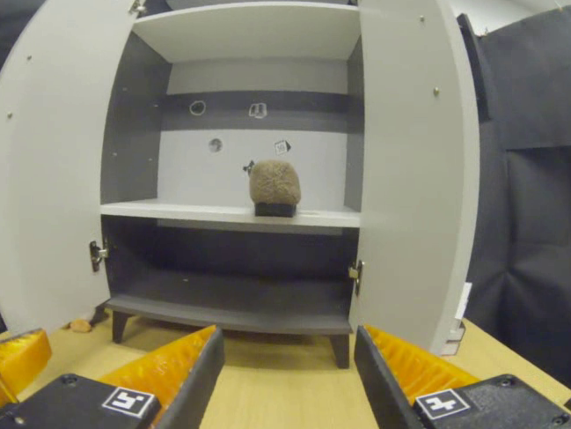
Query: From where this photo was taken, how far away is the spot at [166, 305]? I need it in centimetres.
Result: 44.5 centimeters.
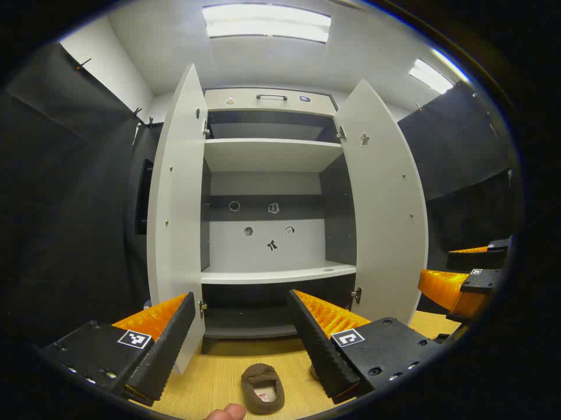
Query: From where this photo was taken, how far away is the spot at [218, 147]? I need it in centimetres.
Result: 58.3 centimeters.
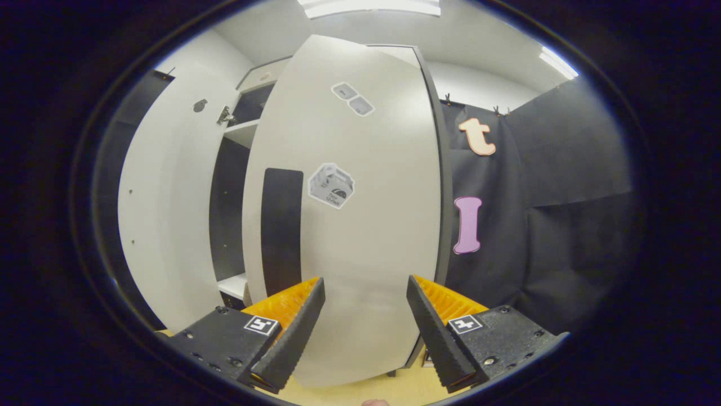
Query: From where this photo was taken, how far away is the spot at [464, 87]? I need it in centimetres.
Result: 85.4 centimeters.
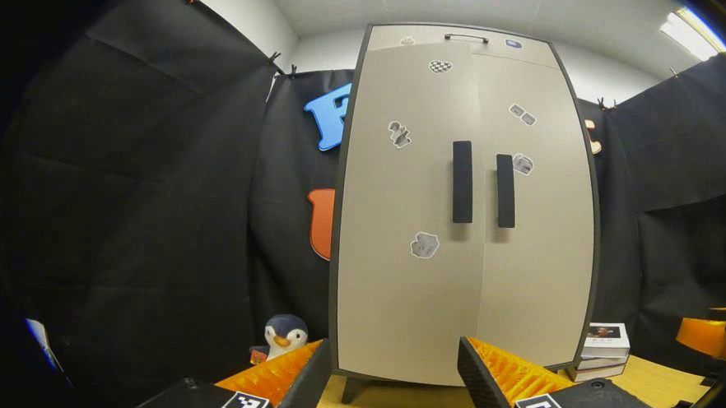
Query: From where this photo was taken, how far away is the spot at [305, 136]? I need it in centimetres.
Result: 113.0 centimeters.
